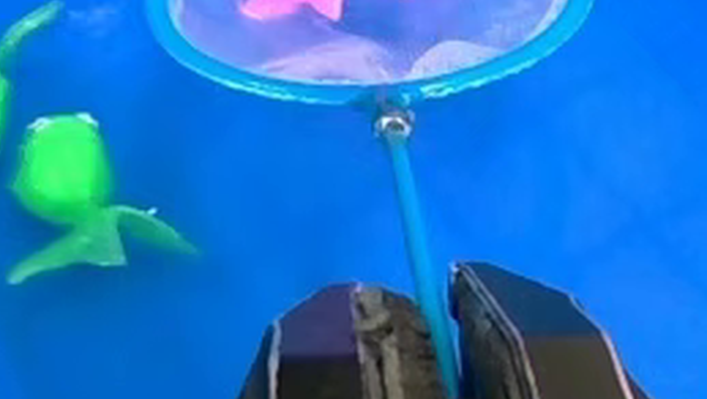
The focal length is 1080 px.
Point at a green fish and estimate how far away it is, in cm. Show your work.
Position in the image: (61, 184)
Edge pixels: (77, 115), (102, 266)
Apparent size = sqrt((102 - 77)^2 + (266 - 115)^2) = 153 px
Physical size: about 3.0 cm
Distance = focal length * physical size / apparent size = 1080 * 3.0 / 153 = 21.2 cm
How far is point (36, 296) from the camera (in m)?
0.201
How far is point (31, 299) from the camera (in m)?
0.201
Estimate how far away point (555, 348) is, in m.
0.073
